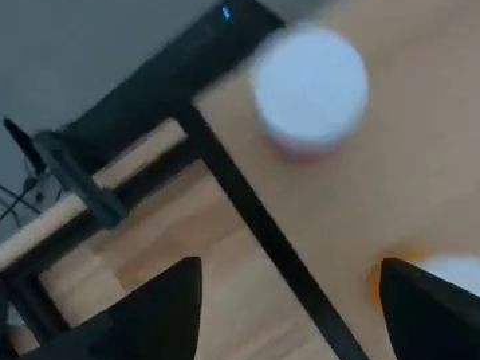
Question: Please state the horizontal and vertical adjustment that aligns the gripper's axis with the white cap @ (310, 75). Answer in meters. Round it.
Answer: Right 0.01 m, up 0.05 m.

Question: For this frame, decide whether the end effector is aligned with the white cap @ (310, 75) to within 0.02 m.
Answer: No.

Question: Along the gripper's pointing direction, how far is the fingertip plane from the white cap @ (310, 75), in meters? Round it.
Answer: 0.05 m.

